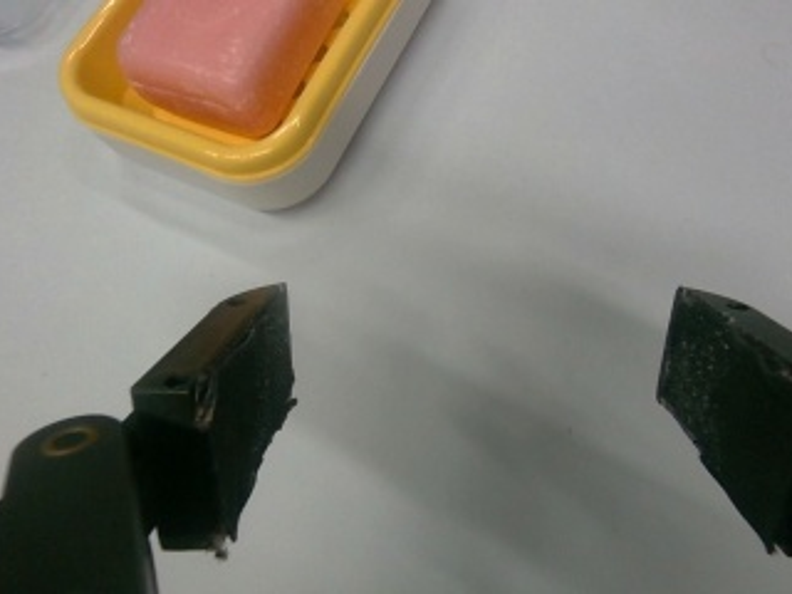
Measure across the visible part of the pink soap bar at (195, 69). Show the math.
Physical size ≈ 5.9 cm
Opposite edges: (124, 69), (305, 69)
Size in the image = 305 - 124 = 181 px
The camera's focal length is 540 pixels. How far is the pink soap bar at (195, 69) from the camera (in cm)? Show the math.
Distance from the camera = focal length * physical size / size in the image = 540 * 5.9 / 181 = 17.6 cm
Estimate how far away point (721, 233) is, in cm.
17.0
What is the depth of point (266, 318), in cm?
8.9
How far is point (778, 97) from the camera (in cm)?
18.4
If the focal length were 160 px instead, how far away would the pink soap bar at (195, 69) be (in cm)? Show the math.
Distance from the camera = focal length * physical size / size in the image = 160 * 5.9 / 181 = 5.2 cm
